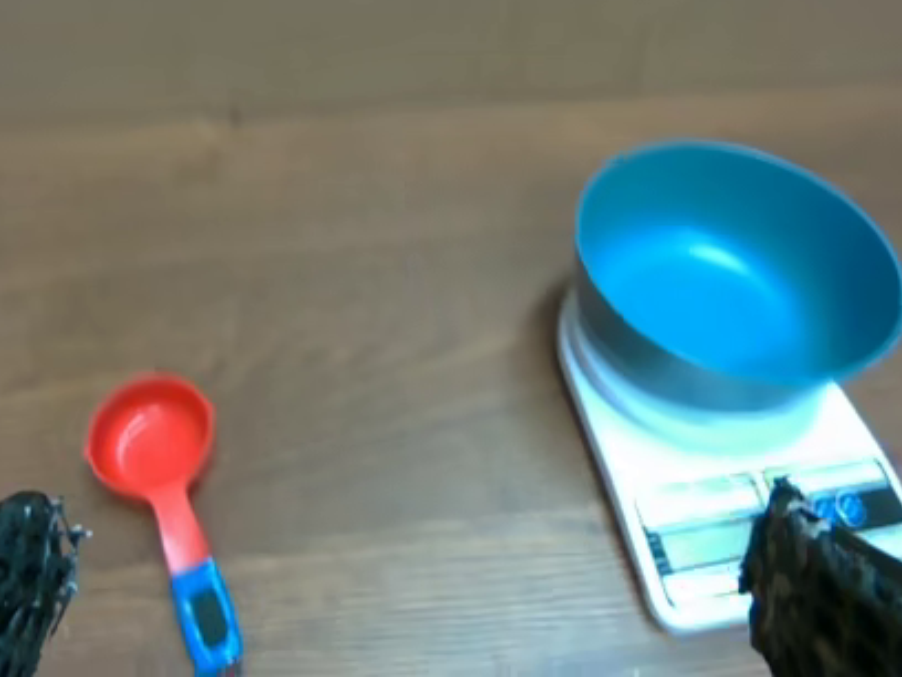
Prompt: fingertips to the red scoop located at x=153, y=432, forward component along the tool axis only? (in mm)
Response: Roughly 242 mm

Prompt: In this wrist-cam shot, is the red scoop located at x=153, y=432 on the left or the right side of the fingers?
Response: Left

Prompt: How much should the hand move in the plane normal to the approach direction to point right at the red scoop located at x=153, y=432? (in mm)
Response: Left: 141 mm, down: 173 mm

